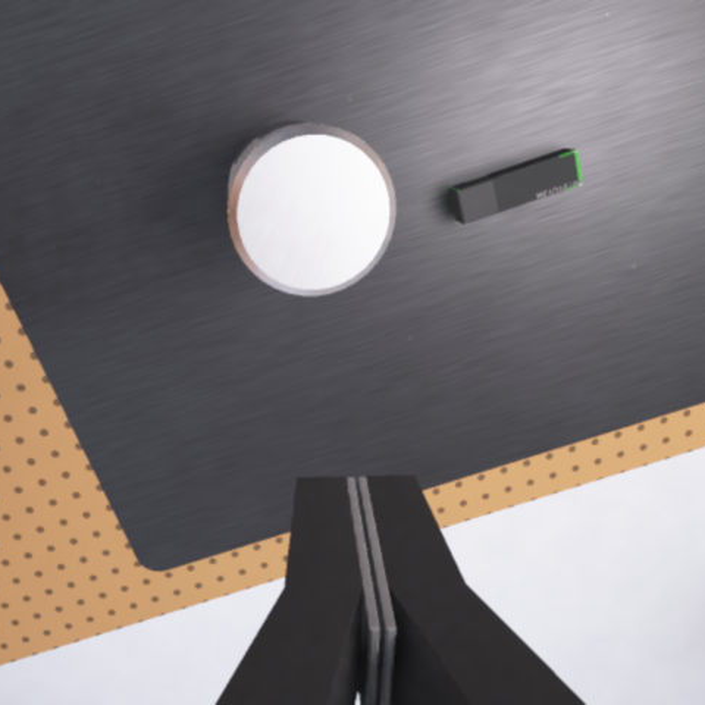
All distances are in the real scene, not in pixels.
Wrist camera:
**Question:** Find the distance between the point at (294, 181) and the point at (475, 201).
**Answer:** About 15 cm

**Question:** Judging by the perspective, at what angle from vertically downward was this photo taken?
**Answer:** About 23°

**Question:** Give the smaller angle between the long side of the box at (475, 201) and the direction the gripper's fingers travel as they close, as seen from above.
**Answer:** About 17°

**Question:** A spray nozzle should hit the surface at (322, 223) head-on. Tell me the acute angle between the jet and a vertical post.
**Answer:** About 0°

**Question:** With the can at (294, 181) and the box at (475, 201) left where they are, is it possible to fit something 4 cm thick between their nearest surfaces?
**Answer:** Yes

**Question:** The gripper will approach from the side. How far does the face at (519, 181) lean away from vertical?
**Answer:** About 90°

